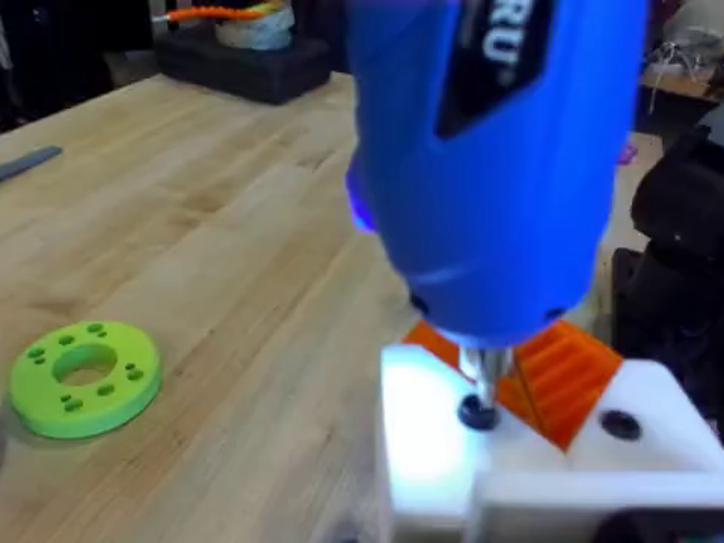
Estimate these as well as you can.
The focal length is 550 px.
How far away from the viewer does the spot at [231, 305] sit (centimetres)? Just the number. 43.6
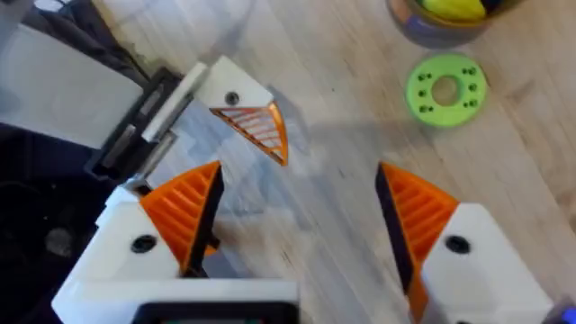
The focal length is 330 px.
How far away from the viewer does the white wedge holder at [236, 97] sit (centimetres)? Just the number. 25.9
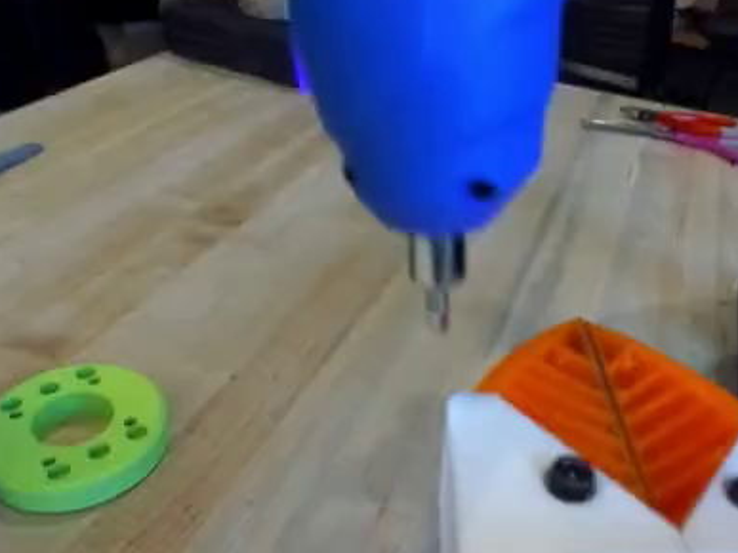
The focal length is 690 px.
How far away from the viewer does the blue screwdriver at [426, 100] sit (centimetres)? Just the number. 10.6
